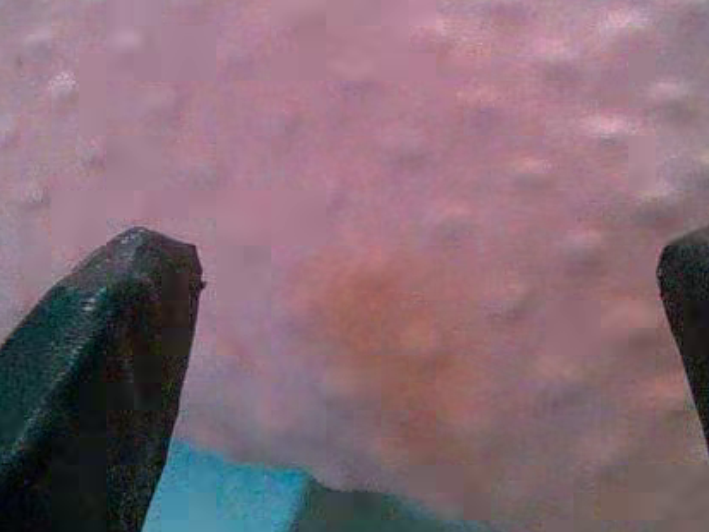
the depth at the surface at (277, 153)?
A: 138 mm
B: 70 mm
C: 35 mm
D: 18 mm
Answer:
A
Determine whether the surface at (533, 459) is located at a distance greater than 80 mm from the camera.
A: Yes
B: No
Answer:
A
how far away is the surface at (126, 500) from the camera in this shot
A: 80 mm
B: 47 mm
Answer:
A
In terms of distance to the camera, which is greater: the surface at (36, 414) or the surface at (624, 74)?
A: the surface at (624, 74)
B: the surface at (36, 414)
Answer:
A
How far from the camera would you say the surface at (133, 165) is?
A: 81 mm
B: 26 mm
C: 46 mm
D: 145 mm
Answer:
D
